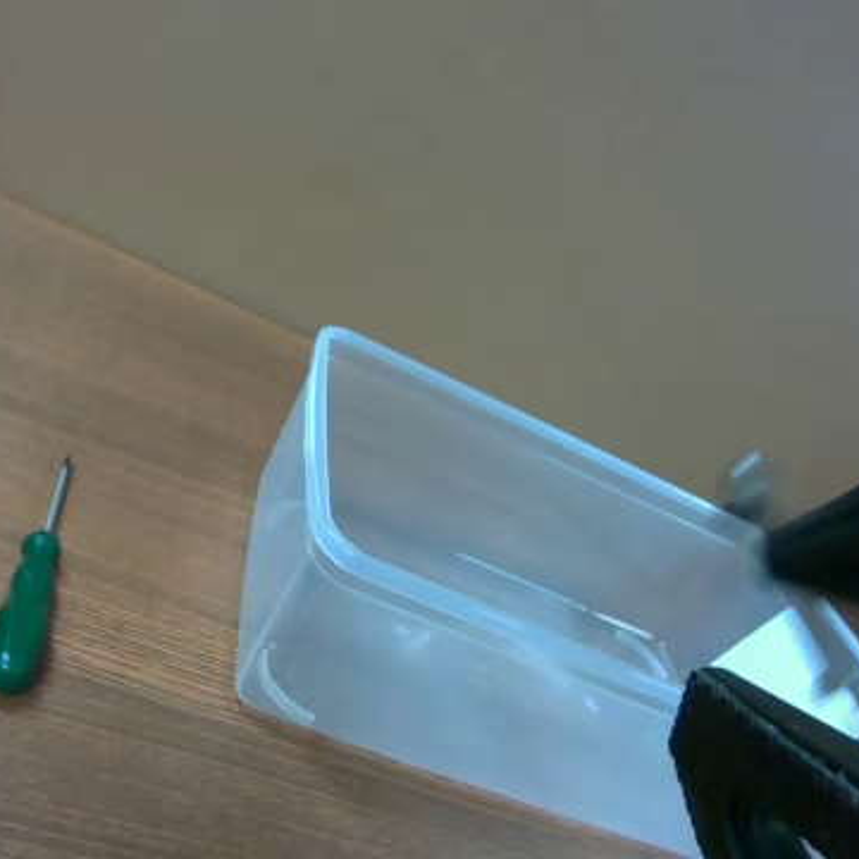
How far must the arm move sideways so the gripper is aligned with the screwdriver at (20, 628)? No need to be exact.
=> 0.10 metres left
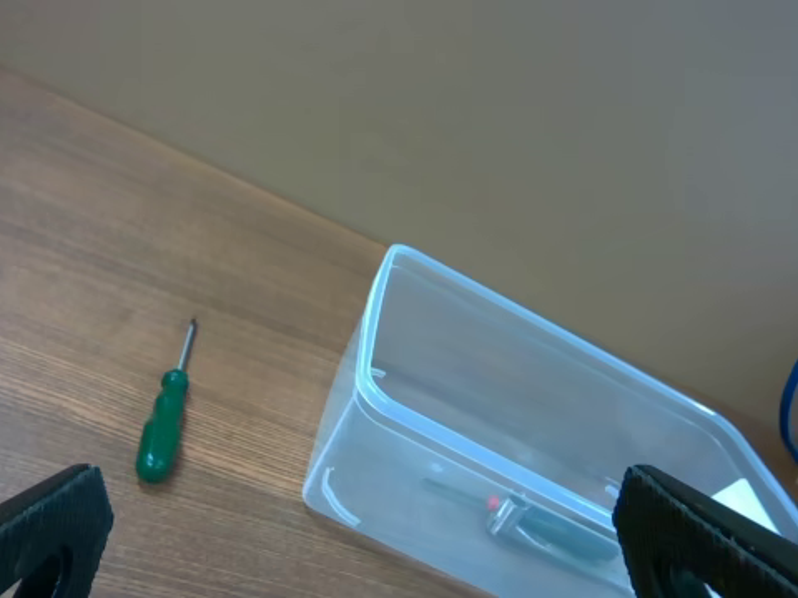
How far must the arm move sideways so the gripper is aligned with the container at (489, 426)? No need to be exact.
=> 0.10 metres right
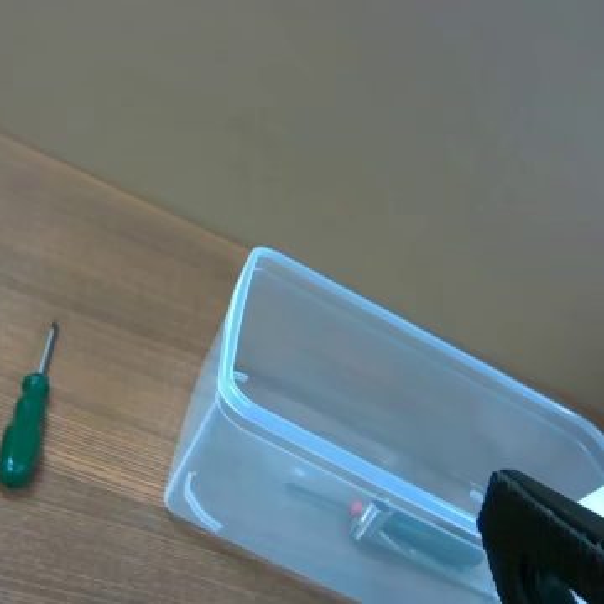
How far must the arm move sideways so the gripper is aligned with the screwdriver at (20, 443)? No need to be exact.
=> 0.10 metres left
